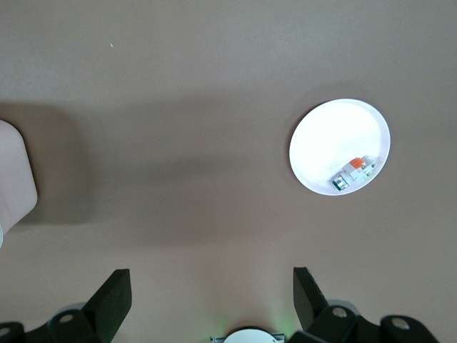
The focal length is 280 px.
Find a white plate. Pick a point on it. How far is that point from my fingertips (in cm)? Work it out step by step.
Where the fingertips would meet: at (211, 273), depth ≈ 16.4 cm
White plate: at (343, 130), depth ≈ 50.9 cm
Forward = object depth - fingertip depth = 50.9 - 16.4 = 34.5 cm
Right of the fingertips ≈ 22.1 cm
Down from the fingertips ≈ -13.8 cm
Distance = sqrt(forward^2 + right^2 + down^2) = sqrt(34.5^2 + 22.1^2 + (-13.8)^2) = 43.2 cm
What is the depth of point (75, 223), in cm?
59.1
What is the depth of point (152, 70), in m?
0.481
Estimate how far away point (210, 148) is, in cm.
52.9
